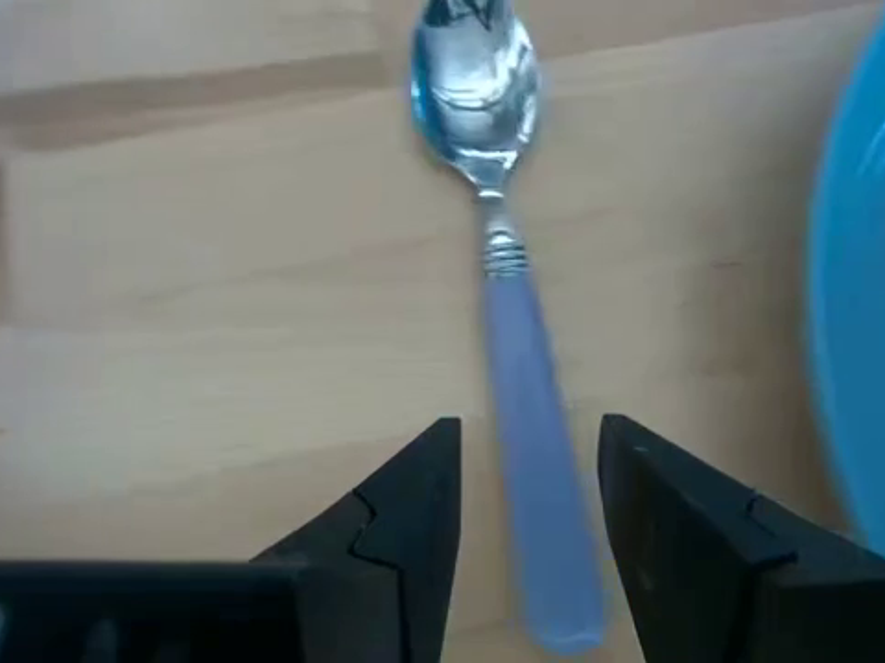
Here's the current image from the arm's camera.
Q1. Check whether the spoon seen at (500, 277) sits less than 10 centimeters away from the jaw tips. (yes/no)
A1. Yes.

